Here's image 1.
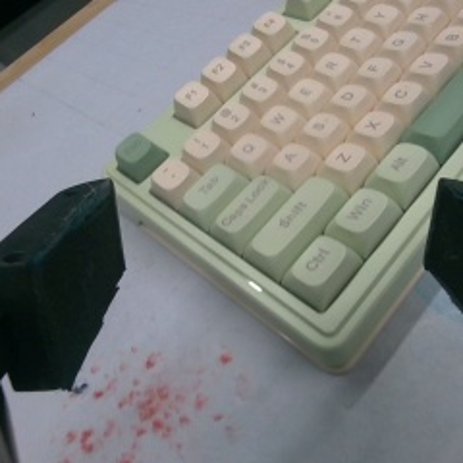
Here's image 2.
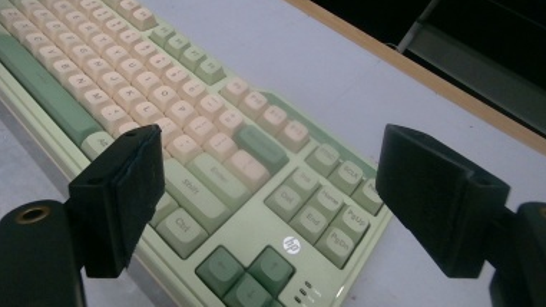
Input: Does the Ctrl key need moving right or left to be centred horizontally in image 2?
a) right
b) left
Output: a
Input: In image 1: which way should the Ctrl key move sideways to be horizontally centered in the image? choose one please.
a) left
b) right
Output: a
